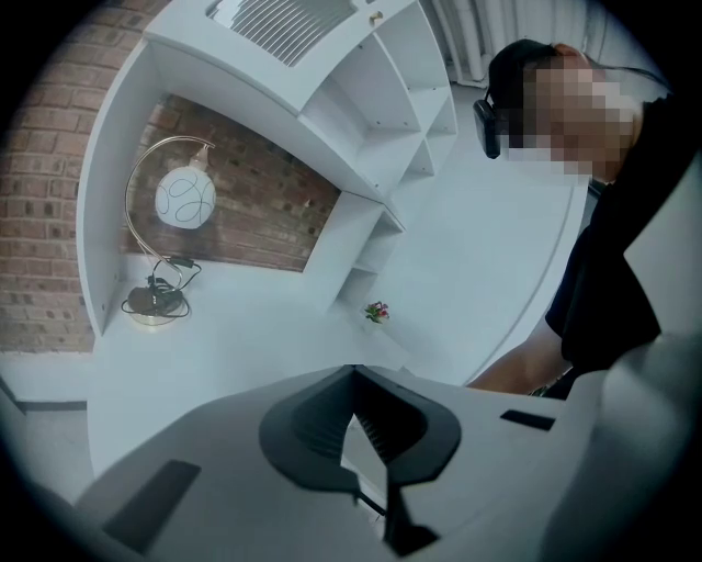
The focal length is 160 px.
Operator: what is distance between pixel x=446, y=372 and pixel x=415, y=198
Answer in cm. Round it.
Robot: 98 centimetres
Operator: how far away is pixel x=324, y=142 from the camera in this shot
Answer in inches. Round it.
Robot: 12 inches
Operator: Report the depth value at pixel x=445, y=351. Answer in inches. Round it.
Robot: 32 inches
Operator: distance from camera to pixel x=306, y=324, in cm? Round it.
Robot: 58 centimetres
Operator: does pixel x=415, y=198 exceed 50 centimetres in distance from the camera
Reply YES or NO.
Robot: YES
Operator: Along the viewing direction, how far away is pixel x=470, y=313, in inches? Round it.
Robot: 30 inches
